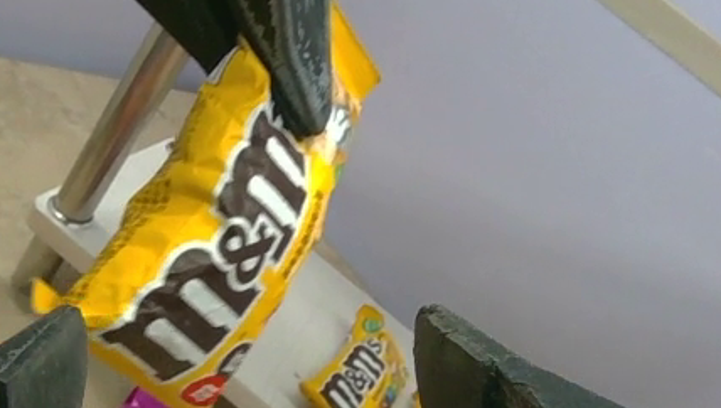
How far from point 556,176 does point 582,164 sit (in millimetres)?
24

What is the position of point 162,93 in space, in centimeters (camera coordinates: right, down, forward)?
(-11.0, -6.1, 39.6)

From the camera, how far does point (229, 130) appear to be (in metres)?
0.16

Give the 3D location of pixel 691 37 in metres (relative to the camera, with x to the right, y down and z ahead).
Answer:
(0.132, -0.067, 0.320)

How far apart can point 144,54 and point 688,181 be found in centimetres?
47.2

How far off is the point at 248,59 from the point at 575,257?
569mm

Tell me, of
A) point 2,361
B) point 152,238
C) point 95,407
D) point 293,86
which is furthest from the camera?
point 95,407

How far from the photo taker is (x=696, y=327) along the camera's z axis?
0.65 m

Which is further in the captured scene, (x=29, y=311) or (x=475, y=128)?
(x=475, y=128)

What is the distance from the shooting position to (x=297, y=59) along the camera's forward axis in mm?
176

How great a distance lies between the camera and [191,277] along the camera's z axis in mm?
150

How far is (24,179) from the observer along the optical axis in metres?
0.53

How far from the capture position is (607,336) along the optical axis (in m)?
0.68

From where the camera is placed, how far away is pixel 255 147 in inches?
6.58

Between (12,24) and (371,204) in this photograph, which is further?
(371,204)

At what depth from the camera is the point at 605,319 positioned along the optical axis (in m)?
0.68

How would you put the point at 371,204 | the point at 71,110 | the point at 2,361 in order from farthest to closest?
1. the point at 371,204
2. the point at 71,110
3. the point at 2,361

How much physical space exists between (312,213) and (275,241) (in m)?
0.02

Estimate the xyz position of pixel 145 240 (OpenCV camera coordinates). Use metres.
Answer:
(-0.045, 0.008, 0.149)

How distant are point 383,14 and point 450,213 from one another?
0.23 meters

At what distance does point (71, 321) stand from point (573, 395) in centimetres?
8.7

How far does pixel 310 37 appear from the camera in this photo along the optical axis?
188 mm

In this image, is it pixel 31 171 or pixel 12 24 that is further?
pixel 12 24
